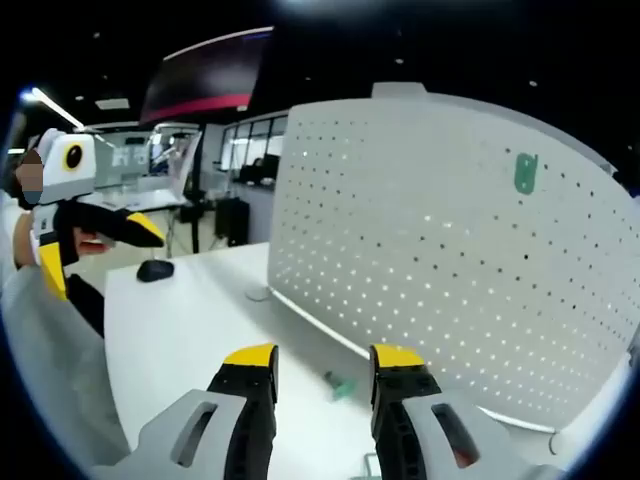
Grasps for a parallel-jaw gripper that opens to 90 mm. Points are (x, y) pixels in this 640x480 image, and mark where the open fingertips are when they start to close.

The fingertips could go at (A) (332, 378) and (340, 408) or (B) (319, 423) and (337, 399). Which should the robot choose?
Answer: A

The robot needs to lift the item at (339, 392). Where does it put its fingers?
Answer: [[337, 382], [352, 398]]

